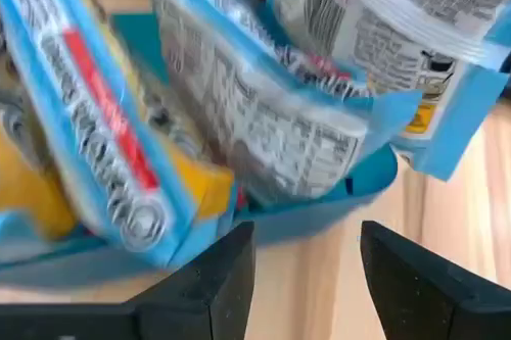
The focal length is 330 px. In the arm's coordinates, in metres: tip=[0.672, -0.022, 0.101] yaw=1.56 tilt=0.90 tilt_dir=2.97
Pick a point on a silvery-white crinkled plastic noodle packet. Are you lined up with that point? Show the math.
Silvery-white crinkled plastic noodle packet: pixel (431, 40)
Where the gripper would land if lowered vertically: (267, 288)
Error right in the picture ≈ 0.032 m
Error up in the picture ≈ 0.055 m
Picture right, in the arm's axes = (cos(yaw), sin(yaw)) = (cos(1.56), sin(1.56)) = (0.011, 1.000)
Picture up, in the arm's axes = (-sin(yaw), cos(yaw)) = (-1.000, 0.011)
Move = error right * picture right + error up * picture up = 0.032 * (0.011, 1.000) + 0.055 * (-1.000, 0.011) = (-0.055, 0.033) m
New position = tip + move = (0.672, -0.022) + (-0.055, 0.033) = (0.617, 0.011) m
Length of the move = sqrt((-0.055)^2 + 0.033^2) = 0.064 m
Lined up (within 0.02 m)? 0.064 >= 0.02, so no
